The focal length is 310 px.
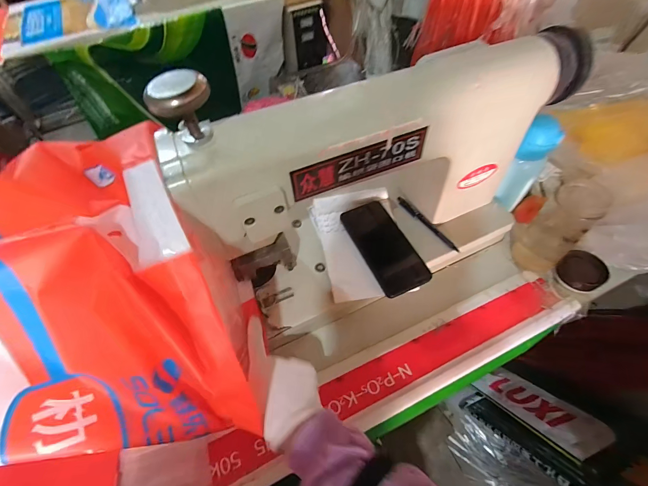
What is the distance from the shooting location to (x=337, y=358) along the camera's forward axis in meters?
0.46

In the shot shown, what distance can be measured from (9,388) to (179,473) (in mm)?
209

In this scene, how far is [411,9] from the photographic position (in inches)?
43.98

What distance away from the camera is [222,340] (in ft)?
0.92

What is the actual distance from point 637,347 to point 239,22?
1.67 m

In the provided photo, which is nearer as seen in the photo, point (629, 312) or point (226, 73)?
point (629, 312)

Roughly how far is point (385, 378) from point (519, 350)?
20.3cm

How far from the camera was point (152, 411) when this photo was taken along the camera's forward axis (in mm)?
331

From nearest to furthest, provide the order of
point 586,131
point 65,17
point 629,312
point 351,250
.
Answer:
point 351,250 < point 586,131 < point 629,312 < point 65,17

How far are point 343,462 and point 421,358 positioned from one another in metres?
0.21

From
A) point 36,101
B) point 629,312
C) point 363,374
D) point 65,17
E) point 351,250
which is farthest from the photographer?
point 36,101

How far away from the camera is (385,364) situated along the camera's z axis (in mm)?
449

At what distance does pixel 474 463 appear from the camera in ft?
3.01

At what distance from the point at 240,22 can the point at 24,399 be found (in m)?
1.44

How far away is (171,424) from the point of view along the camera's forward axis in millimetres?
338

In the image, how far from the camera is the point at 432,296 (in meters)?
0.50

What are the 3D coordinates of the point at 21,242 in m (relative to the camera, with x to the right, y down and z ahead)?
(-0.262, -0.001, 0.270)

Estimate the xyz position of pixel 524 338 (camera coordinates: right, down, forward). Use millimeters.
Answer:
(292, 140, 454)

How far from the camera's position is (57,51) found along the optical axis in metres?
1.08

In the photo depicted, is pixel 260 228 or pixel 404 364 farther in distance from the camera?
pixel 404 364

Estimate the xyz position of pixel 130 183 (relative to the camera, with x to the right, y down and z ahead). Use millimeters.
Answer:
(-173, -53, 278)

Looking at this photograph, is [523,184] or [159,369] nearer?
[159,369]

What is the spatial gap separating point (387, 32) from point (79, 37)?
1.12 meters
